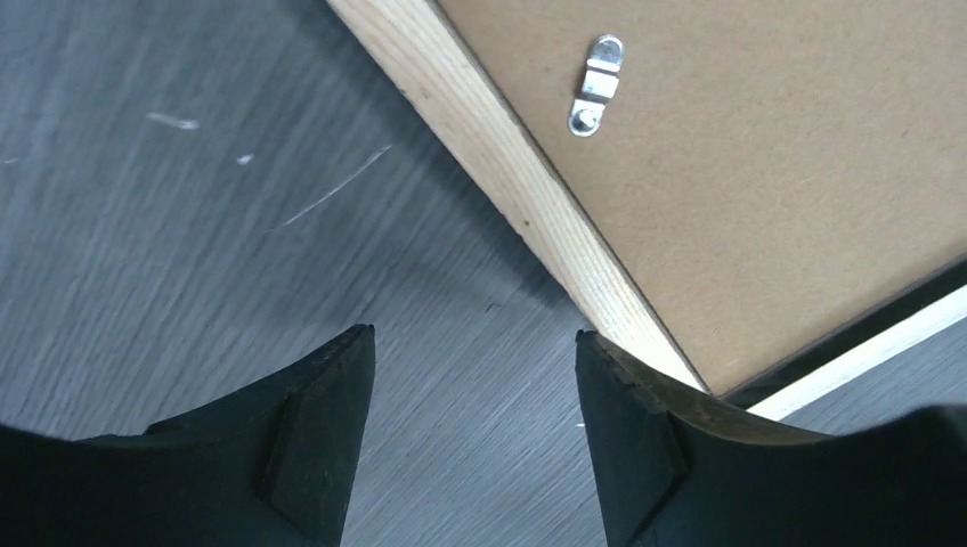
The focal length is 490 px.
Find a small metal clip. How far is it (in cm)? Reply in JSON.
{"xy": [606, 56], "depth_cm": 11.4}
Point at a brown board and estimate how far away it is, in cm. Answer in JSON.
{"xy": [766, 182], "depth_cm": 13.7}
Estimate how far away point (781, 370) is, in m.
0.17
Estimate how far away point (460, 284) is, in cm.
15.2
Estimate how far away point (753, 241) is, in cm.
14.7
